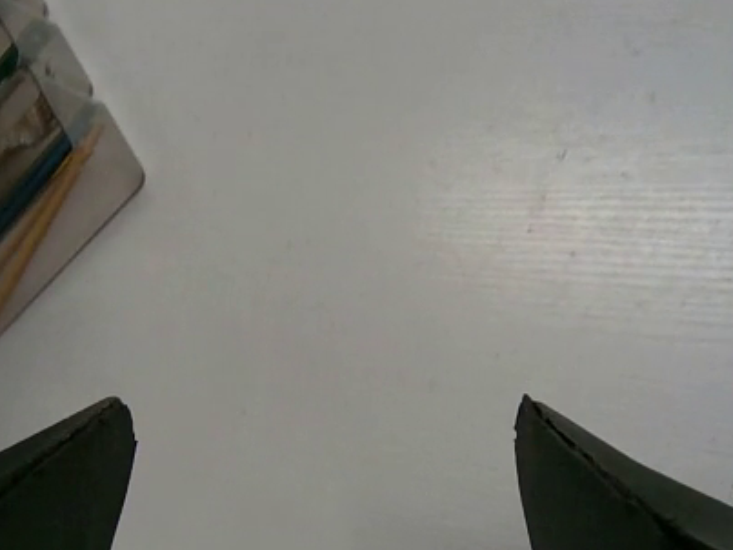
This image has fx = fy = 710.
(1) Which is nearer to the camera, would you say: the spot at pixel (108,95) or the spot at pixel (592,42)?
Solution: the spot at pixel (592,42)
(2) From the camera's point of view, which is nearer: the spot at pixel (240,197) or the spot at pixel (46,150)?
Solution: the spot at pixel (240,197)
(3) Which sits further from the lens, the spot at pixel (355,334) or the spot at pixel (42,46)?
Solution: the spot at pixel (42,46)
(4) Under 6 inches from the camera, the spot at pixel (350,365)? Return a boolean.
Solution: false
